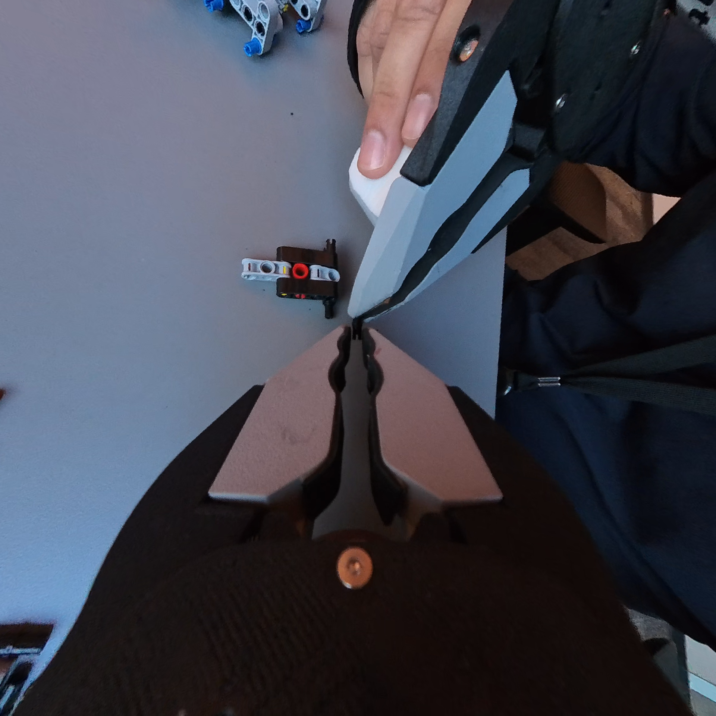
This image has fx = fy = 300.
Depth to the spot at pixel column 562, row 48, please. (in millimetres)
95 millimetres

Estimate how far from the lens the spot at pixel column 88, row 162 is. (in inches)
4.9 inches

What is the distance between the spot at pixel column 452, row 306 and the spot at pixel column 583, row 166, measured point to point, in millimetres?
367 millimetres

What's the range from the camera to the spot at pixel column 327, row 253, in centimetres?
15.7 centimetres

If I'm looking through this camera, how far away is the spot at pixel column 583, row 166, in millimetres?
396 millimetres

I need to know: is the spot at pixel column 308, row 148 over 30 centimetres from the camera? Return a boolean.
False

